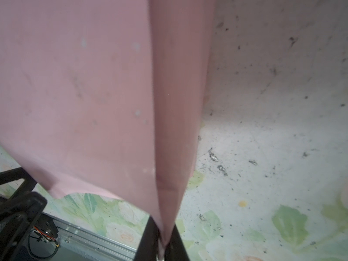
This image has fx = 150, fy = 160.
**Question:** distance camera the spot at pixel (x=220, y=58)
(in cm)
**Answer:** approximately 11.0 cm

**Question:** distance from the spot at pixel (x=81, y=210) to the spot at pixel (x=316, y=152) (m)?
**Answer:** approximately 0.333 m

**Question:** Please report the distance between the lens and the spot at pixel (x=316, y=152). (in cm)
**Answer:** approximately 12.0 cm

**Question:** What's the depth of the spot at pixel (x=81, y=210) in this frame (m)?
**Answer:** approximately 0.251 m

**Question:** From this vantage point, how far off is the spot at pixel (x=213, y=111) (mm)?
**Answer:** approximately 125 mm

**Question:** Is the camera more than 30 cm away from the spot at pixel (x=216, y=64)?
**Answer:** no

